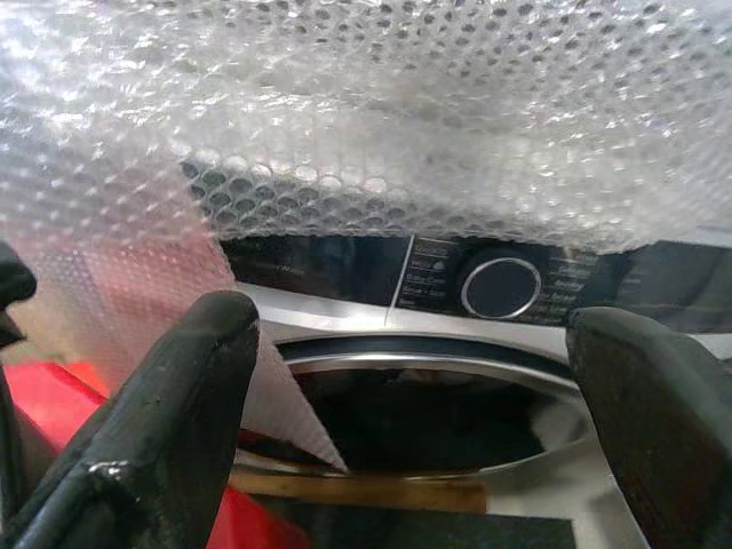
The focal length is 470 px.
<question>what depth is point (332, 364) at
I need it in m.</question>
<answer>0.370 meters</answer>
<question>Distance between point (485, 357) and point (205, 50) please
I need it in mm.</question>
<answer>290 millimeters</answer>
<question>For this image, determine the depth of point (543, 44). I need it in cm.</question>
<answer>14.6 centimeters</answer>
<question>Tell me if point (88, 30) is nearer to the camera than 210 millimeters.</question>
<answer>yes</answer>
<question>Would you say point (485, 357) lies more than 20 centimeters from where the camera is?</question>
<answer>yes</answer>
